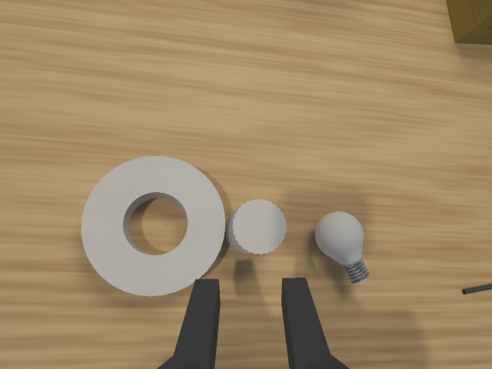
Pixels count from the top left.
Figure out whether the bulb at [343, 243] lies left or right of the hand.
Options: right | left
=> right
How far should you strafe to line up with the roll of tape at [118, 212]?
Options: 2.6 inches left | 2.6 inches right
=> 2.6 inches left
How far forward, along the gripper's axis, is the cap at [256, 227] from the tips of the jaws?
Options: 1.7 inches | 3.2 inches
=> 1.7 inches
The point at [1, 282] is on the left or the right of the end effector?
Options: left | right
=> left
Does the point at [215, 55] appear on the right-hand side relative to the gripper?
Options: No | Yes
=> No
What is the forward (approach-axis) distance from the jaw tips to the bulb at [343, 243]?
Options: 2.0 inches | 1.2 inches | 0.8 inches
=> 2.0 inches
